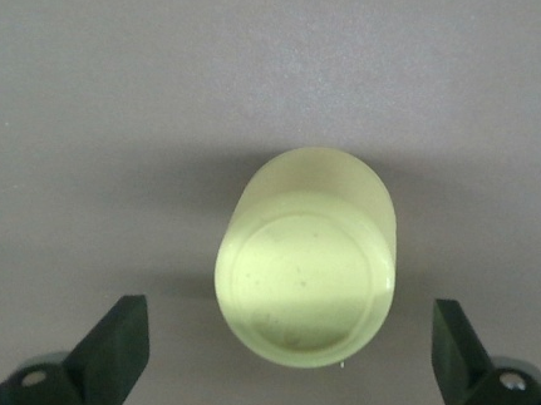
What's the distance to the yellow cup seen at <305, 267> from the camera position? It's about 14.7 centimeters away.
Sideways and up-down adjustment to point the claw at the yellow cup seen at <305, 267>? I'd say 0.4 centimeters to the right and 2.1 centimeters up.
